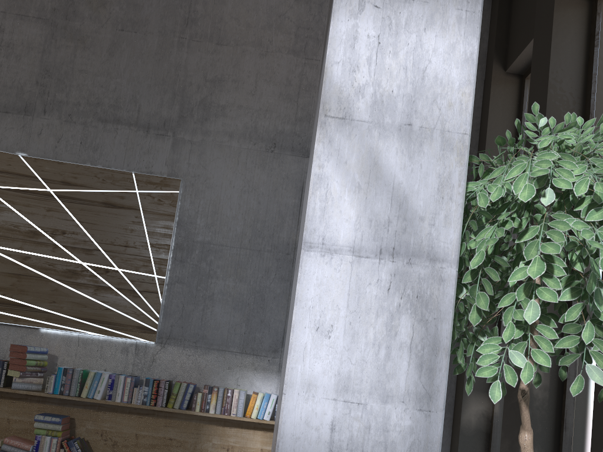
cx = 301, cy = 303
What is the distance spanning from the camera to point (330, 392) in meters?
1.28

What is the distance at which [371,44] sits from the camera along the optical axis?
1377mm

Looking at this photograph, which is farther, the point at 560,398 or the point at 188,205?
the point at 188,205

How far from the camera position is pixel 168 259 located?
4663 mm

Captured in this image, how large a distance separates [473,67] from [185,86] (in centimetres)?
407

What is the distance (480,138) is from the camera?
4.96m

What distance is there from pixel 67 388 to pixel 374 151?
12.3ft

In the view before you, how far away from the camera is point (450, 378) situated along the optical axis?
4.73 meters

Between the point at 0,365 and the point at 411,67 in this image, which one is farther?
the point at 0,365

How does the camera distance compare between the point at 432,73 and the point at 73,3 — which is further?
the point at 73,3

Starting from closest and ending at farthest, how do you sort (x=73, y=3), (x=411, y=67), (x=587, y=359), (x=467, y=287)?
1. (x=411, y=67)
2. (x=467, y=287)
3. (x=587, y=359)
4. (x=73, y=3)

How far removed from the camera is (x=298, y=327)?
1288 millimetres

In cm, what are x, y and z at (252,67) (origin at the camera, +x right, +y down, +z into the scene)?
(-47, -225, 493)

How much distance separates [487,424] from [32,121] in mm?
4937

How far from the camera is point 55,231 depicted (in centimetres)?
461

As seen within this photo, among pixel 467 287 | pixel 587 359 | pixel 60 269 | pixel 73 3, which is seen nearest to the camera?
pixel 467 287

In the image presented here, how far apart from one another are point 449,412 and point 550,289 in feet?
12.0

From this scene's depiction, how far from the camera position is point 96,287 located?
4587mm

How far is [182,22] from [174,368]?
3.29 m

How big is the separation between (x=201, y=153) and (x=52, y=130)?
54.1 inches

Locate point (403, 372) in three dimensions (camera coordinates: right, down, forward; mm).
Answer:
(254, 171, 1290)

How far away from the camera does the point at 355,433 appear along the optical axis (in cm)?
127

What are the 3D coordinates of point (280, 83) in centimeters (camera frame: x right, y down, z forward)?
(-21, -210, 493)
